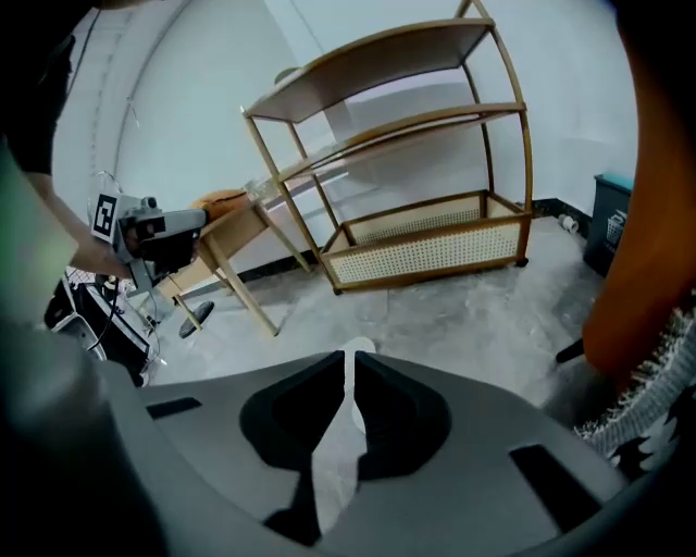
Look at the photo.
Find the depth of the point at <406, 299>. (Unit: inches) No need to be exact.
20
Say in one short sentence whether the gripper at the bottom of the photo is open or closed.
The gripper is closed, or very nearly so.
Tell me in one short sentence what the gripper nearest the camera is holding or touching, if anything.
The gripper doesn't appear to be holding anything.
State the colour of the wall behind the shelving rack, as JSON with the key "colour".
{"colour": "white"}
